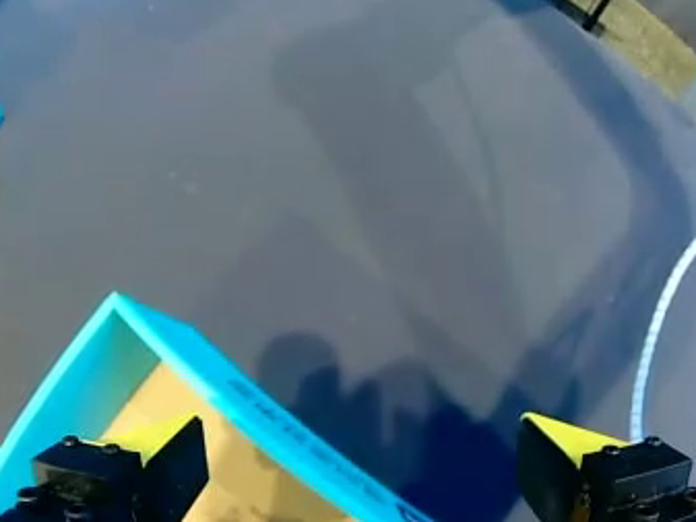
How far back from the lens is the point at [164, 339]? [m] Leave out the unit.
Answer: 0.241
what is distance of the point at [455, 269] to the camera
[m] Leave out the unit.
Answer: 0.403
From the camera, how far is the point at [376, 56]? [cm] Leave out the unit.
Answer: 47.0
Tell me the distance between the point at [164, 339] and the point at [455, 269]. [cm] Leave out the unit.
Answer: 26.8
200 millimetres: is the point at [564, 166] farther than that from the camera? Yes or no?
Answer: yes
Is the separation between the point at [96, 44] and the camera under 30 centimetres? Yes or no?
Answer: no
